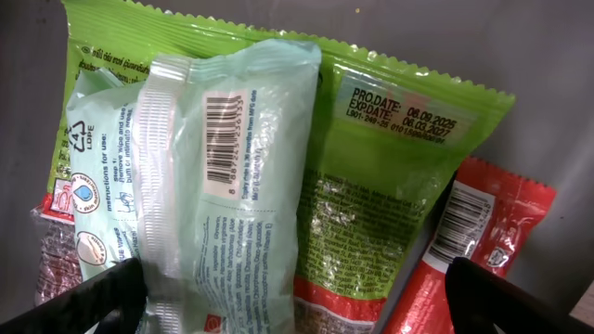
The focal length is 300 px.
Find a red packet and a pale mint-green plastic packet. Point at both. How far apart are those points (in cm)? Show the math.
Red packet: pixel (497, 205), depth ~ 10.4 cm
Pale mint-green plastic packet: pixel (224, 115), depth ~ 7.3 cm
Offset across the image ~ 9.2 cm
Depth offset = 10.4 - 7.3 = 3.1 cm
Total distance = sqrt(offset across the image**2 + depth offset**2) = sqrt(9.2**2 + 3.1**2) = 9.7 cm
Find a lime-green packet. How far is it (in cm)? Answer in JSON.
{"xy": [405, 117], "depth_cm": 8.3}
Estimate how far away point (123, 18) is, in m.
0.100
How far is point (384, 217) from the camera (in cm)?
9.5
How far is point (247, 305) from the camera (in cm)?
8.2
